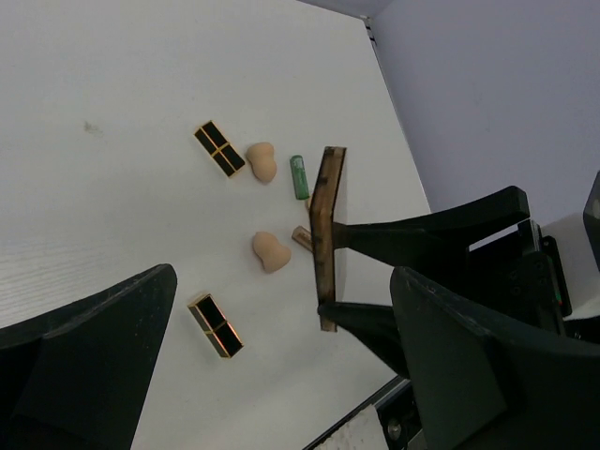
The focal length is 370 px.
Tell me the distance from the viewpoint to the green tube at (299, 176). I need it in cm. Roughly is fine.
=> 55 cm
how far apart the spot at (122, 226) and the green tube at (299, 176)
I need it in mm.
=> 261 mm
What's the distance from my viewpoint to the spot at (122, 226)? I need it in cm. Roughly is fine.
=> 39 cm
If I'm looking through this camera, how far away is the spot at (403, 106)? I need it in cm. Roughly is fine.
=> 85 cm
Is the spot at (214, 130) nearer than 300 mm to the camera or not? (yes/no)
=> No
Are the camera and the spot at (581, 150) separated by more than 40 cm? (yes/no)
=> Yes
